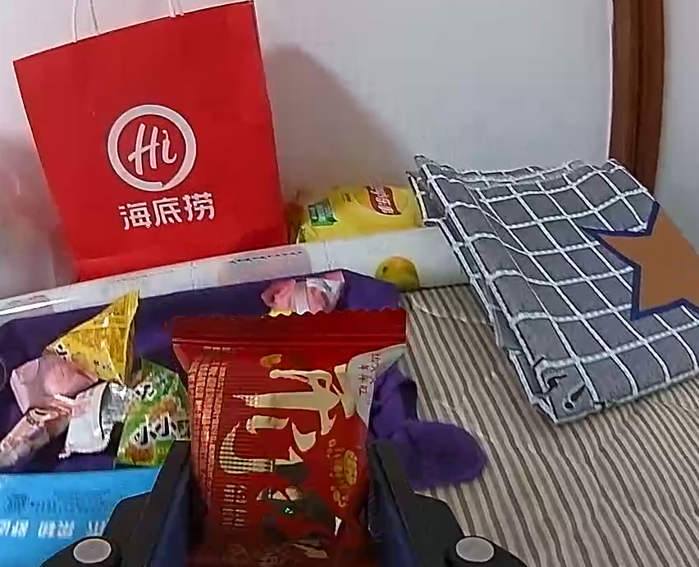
Need to know if the point at 375,88 is further from the camera than the folded checked cloth at 577,266. Answer yes or no. Answer: Yes
Checking: how far is the point at 567,433 from my camera right now? [cm] Number only. Answer: 31.7
From where the camera stands, is the point at 573,187 or the red packet at 282,455 closer? Answer: red packet at 282,455
